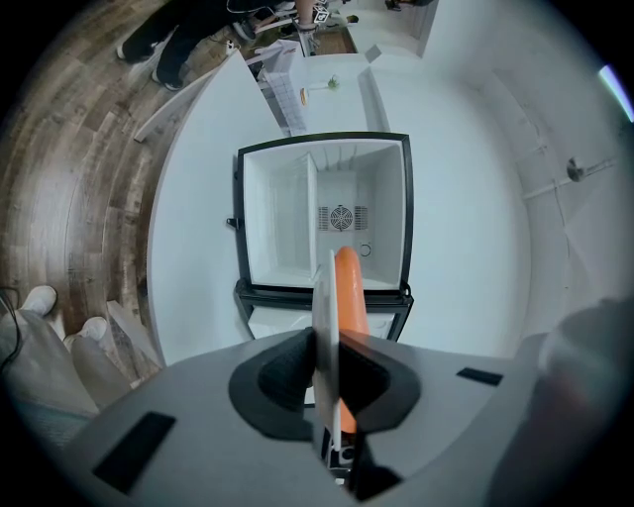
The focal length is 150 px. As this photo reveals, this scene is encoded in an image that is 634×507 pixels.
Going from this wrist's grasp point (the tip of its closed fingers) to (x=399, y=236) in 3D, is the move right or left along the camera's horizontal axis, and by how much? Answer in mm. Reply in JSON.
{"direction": "right", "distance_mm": 192}

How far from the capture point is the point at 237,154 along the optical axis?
14.82 inches

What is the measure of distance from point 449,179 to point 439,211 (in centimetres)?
33.7

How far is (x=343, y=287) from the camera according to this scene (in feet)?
0.408

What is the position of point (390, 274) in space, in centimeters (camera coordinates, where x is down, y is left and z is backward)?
(5.7, -19.9, -38.7)

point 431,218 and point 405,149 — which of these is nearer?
point 405,149

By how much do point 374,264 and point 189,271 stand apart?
545mm

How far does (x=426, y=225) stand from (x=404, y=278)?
864 mm

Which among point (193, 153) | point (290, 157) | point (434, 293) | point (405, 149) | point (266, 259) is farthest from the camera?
point (434, 293)

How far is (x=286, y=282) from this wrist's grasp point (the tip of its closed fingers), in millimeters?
317

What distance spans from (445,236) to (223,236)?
1.317 meters

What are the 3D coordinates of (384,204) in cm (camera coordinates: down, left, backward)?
(-15.4, -20.5, -42.8)

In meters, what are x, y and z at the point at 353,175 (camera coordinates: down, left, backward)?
(-0.294, -0.129, -0.514)

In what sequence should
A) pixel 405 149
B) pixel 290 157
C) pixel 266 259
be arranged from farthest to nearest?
pixel 266 259 → pixel 290 157 → pixel 405 149

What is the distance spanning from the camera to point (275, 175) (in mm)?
523

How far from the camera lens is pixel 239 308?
42.3cm

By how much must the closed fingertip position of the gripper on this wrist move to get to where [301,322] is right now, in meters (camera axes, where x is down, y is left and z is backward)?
(0.127, 0.053, -0.264)

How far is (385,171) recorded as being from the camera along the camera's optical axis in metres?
0.385

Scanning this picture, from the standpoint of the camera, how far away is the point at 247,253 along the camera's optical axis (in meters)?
0.408

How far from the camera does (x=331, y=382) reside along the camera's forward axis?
82mm

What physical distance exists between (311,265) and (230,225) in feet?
0.856

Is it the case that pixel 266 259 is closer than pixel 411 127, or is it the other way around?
pixel 266 259

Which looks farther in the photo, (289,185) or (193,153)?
(289,185)

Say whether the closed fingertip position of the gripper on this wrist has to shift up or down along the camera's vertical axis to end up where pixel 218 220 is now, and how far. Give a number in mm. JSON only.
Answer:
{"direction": "up", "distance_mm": 142}

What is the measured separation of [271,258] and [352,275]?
449 millimetres

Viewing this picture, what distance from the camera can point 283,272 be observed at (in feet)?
1.601

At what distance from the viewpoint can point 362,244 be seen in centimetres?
56.1
